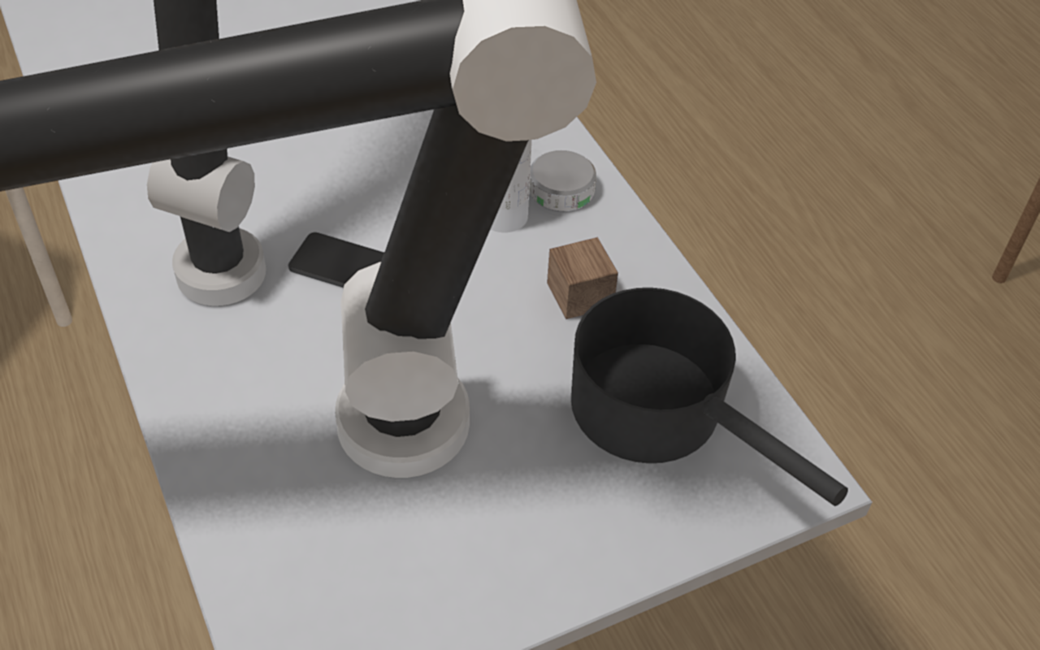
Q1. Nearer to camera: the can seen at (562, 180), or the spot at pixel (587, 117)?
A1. can seen at (562, 180)

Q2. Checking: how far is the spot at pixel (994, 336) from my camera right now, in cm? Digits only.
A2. 232

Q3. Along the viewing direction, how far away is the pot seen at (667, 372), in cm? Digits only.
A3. 137

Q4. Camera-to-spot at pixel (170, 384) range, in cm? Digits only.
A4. 134

